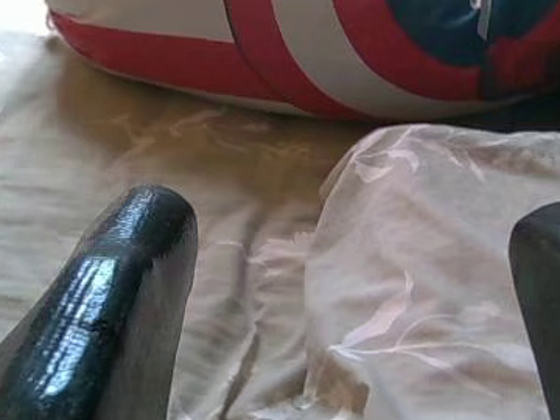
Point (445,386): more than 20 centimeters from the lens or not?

yep

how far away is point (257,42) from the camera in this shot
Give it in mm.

619 millimeters

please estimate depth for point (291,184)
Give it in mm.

630 millimeters

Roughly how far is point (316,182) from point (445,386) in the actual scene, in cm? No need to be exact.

32 centimeters

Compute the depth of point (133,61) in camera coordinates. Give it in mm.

676 millimeters

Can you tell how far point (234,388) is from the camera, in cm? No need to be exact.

46 centimeters

